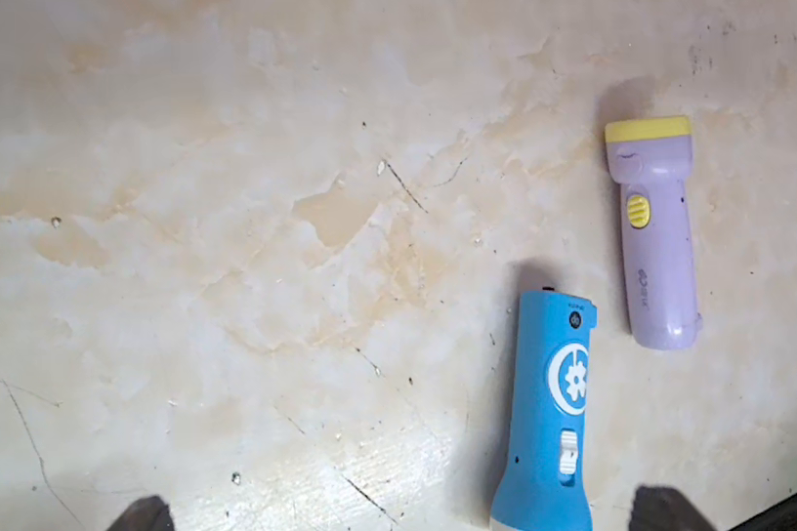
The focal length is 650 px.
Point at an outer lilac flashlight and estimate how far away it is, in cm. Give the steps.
Pixel: (647, 144)
Edge pixels: (647, 119), (665, 348)
Size in the image = √((665 − 647)² + (348 − 119)²) = 230 px
True size ≈ 11.8 cm
Distance from the camera = focal length × true size ÷ size in the image = 650 × 11.8 ÷ 230 = 33.3 cm
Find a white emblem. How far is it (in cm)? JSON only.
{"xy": [568, 368], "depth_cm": 32.4}
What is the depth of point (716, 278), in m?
0.42
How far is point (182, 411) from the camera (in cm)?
27.3
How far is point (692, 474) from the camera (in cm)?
40.0
